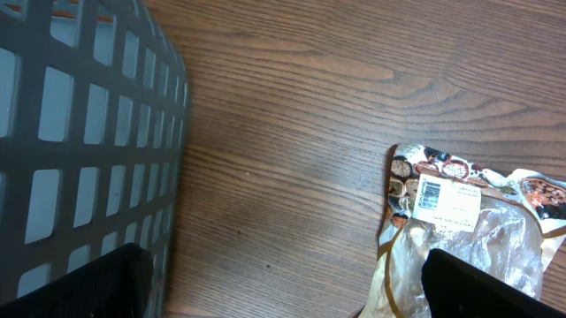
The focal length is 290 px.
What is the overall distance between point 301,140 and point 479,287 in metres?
0.230

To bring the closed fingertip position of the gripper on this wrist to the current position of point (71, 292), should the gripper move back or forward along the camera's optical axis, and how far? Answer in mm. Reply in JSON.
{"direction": "back", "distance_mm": 31}

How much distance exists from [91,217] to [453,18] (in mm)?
345

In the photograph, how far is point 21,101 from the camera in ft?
0.306

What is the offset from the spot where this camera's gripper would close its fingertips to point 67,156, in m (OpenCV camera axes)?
(-0.089, -0.035, 0.022)

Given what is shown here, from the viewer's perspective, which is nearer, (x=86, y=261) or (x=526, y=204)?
(x=86, y=261)

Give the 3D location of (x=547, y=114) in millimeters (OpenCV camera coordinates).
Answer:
(258, -45, 278)

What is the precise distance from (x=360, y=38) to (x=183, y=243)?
278 mm

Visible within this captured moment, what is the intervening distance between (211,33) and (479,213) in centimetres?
30.5

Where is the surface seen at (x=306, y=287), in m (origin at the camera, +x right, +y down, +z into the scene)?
(0.022, 0.129, 0.290)

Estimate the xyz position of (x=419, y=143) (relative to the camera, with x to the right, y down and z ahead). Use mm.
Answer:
(135, -17, 285)

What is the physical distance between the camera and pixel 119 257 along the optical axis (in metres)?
0.083

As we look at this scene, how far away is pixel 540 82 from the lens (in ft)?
0.914

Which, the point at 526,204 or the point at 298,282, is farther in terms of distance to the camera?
the point at 298,282

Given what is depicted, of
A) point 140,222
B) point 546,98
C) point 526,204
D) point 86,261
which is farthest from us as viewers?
point 546,98

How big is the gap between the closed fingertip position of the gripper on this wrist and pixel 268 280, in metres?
0.217

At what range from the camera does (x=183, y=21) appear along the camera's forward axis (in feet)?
0.984

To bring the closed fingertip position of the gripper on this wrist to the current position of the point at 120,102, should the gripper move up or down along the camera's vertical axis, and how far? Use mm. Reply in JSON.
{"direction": "up", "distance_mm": 65}

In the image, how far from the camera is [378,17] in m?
0.288

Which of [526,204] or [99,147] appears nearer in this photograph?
[99,147]

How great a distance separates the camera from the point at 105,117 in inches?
5.60

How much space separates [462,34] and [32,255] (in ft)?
1.185

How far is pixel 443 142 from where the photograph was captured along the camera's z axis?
0.283m

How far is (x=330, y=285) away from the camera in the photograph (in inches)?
11.36

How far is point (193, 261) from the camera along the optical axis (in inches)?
11.74

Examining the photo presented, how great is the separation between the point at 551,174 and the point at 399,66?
7.13 inches

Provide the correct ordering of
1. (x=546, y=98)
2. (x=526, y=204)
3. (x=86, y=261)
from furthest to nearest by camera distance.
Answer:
(x=546, y=98), (x=526, y=204), (x=86, y=261)
